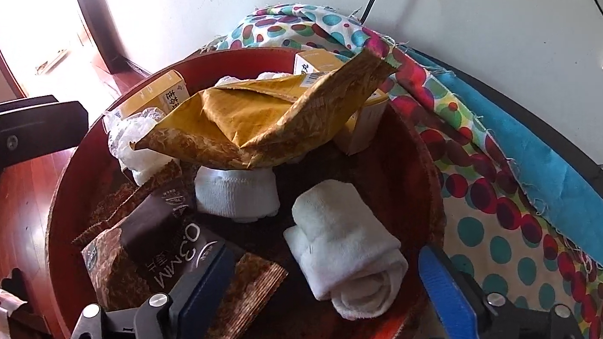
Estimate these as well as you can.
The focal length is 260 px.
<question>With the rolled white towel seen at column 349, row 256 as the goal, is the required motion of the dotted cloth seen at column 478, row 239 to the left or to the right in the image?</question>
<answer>Left</answer>
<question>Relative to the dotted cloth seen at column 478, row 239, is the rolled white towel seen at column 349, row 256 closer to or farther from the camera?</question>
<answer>Closer</answer>
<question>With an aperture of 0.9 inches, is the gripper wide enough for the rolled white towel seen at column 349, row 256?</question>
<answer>No</answer>
